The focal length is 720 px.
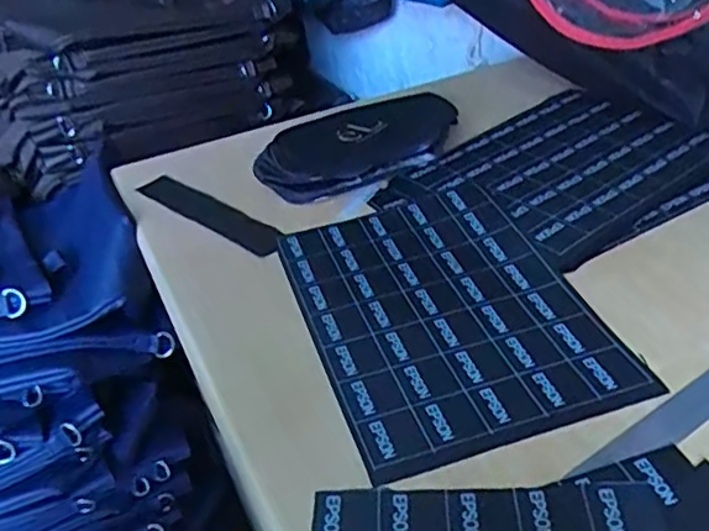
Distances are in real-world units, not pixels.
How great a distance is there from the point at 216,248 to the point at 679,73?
487 millimetres

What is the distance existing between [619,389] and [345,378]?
0.188m

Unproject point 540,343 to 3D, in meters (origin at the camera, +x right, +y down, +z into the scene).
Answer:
(0.137, 0.058, 0.528)

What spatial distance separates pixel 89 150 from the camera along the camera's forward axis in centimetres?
100.6

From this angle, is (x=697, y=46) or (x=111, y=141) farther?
(x=111, y=141)

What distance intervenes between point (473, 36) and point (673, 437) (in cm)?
80.9

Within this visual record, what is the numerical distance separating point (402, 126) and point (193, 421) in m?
0.426

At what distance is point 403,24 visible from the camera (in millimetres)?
1305

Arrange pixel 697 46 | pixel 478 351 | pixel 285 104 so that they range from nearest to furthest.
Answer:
pixel 478 351 → pixel 697 46 → pixel 285 104

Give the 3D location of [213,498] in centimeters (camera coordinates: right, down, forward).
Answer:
(-17.5, 28.7, 88.3)

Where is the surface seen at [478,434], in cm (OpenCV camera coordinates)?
(8.0, 10.9, 46.3)

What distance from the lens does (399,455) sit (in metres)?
0.456

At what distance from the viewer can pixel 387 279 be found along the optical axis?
1.990ft

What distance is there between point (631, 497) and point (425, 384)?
0.150 metres

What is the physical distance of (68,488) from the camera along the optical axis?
2.385 ft

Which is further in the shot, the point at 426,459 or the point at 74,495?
the point at 74,495

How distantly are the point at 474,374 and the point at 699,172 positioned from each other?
0.353 m

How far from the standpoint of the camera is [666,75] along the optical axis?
0.711 m

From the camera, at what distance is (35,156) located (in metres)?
1.039

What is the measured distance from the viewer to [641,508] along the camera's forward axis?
0.411m

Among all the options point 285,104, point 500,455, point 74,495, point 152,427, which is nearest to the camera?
point 500,455

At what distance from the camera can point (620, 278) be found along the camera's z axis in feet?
1.902

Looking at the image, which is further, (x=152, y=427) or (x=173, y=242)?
(x=152, y=427)
